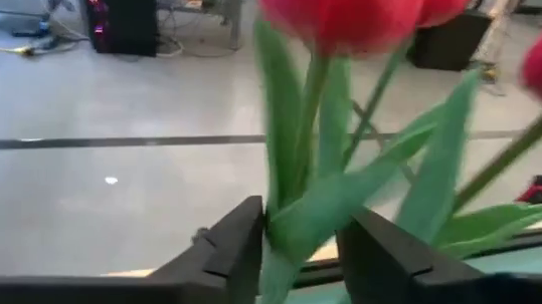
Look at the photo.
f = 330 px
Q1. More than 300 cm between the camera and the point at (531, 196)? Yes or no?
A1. No.

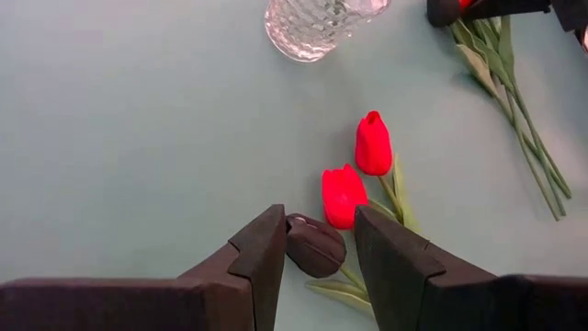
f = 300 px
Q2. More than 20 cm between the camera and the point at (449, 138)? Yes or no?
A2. Yes.

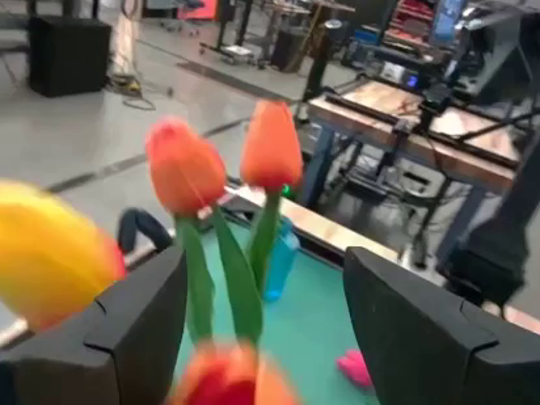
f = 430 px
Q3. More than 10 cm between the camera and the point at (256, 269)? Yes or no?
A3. Yes.

